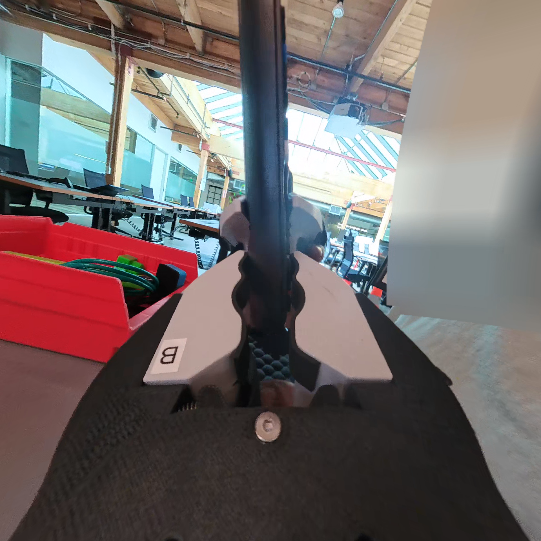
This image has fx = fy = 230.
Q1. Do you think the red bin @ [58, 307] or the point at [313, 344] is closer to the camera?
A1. the point at [313, 344]

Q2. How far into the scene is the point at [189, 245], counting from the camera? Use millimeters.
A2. 4874 mm

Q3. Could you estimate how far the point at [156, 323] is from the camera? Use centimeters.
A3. 8.0 cm

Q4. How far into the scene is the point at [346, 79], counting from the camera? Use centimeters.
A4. 356.3 cm

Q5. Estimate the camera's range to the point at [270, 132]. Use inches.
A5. 3.9 in

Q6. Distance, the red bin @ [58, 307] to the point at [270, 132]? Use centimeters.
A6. 26.5 cm

